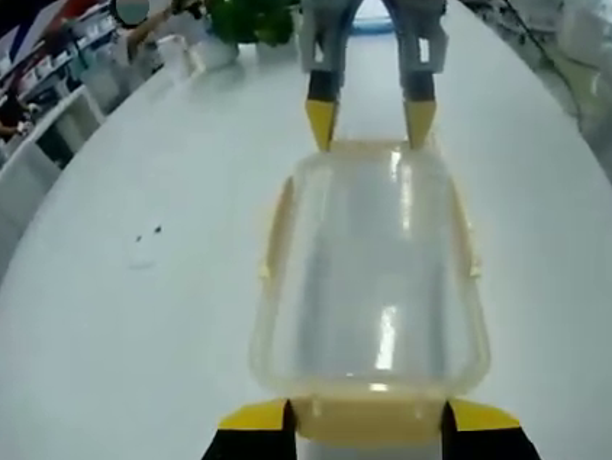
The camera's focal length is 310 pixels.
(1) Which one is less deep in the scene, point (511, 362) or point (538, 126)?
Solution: point (511, 362)
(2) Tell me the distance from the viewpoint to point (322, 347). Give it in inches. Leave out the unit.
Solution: 7.8
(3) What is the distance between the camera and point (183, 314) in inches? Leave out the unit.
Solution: 11.0
